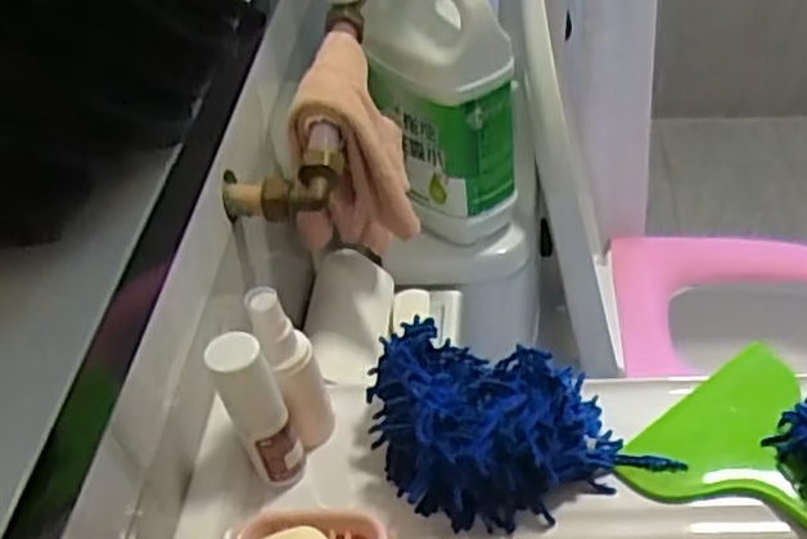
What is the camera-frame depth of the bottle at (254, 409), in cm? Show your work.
Edges: (222, 333), (291, 485)
True size parallel to the image plane ~ 9.4 cm
Size in the image = sqrt((291 - 222)**2 + (485 - 333)**2) = 167 px
Focal length ~ 840 px
Distance = focal length * true size / size in the image = 840 * 9.4 / 167 = 47.3 cm
